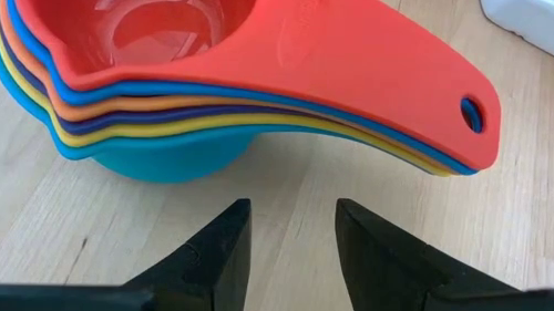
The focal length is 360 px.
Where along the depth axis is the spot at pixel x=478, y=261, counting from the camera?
about 0.147 m
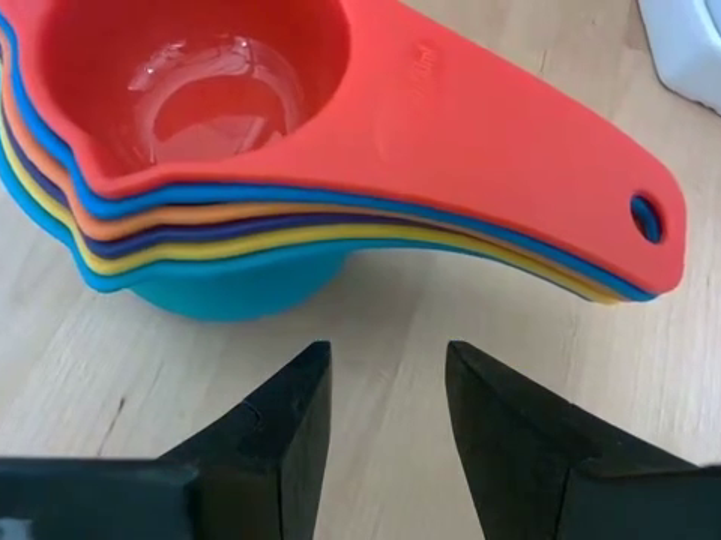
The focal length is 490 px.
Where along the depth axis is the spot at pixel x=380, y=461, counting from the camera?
about 0.128 m
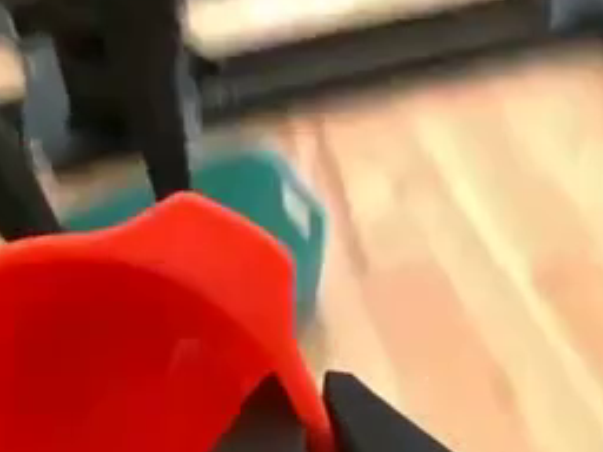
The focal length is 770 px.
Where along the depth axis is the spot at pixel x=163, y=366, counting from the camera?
about 0.112 m
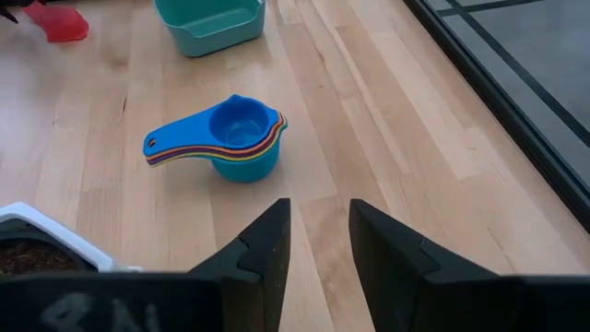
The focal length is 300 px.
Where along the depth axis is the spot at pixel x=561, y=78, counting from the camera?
about 1.491 m
